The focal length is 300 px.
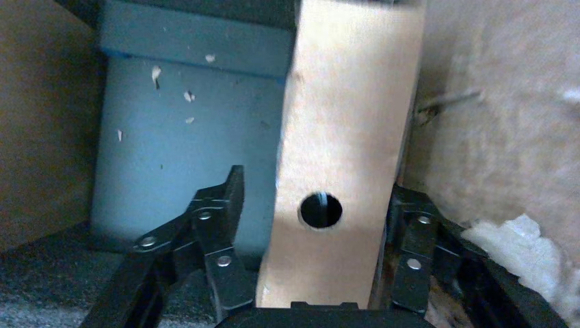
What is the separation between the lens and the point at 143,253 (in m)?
0.092

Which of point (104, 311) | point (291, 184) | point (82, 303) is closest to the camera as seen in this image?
point (104, 311)

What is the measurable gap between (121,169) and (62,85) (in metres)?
0.083

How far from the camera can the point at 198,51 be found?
0.756ft

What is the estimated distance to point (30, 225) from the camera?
23.6 centimetres

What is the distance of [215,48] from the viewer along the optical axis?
23.1 cm

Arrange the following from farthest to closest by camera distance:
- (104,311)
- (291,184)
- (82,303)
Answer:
(82,303)
(291,184)
(104,311)

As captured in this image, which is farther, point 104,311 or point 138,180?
point 138,180

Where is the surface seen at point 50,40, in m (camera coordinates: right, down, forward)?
(-0.186, -0.098, 0.228)

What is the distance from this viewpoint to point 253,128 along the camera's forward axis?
0.250 metres

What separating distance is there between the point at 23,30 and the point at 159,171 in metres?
0.135

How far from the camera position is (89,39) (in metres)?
0.254

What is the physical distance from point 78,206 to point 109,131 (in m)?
0.085

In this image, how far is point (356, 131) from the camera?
116 millimetres

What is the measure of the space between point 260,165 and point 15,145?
7.15 inches

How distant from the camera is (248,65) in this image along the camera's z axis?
0.772 ft

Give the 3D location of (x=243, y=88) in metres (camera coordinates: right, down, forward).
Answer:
(-0.039, -0.065, 0.244)

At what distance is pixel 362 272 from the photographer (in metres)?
0.124

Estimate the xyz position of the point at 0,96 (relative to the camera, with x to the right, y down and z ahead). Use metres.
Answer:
(-0.202, -0.049, 0.205)

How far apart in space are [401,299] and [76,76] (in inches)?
11.57

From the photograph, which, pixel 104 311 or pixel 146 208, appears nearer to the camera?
pixel 104 311

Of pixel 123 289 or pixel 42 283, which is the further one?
pixel 42 283

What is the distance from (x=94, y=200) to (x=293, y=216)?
0.701 ft
